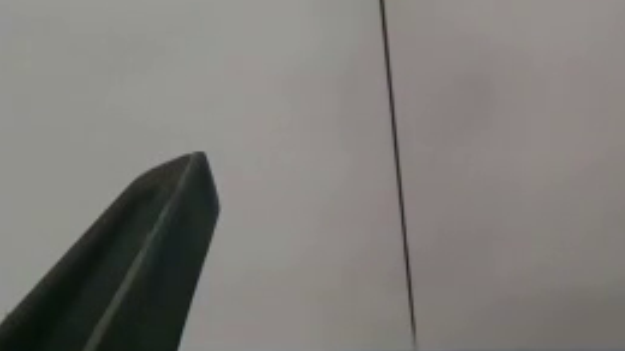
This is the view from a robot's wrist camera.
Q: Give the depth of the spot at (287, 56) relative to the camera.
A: The distance between the lens and the spot at (287, 56) is 0.554 meters.
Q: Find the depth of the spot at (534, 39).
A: The range from the camera to the spot at (534, 39) is 0.521 meters.
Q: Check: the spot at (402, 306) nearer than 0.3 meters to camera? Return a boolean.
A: false
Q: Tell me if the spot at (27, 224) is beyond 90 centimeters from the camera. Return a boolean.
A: false
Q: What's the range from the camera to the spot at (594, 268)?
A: The spot at (594, 268) lies at roughly 0.669 meters from the camera.
